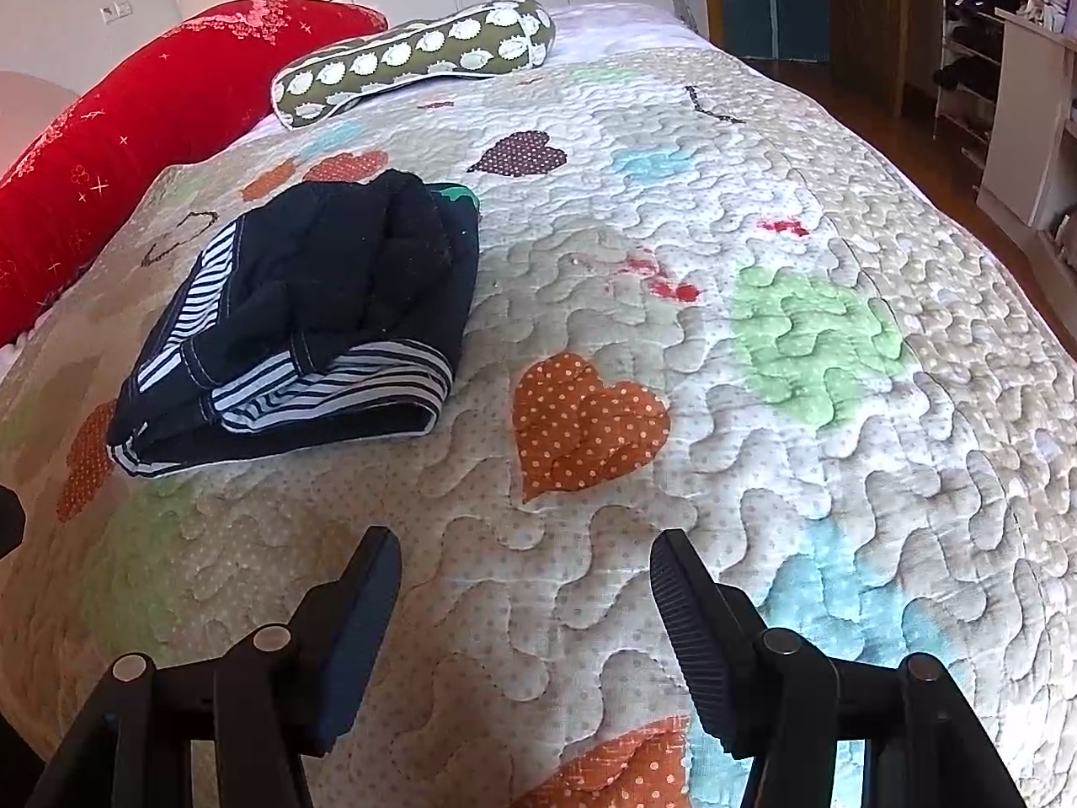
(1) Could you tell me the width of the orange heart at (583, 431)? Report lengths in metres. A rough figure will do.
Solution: approx. 0.05m
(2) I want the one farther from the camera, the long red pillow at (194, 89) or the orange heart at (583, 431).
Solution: the long red pillow
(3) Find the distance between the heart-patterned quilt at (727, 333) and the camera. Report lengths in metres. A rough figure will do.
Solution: approx. 0.19m
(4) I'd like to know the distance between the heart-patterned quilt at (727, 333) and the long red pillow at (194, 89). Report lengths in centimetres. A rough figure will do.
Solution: approx. 89cm
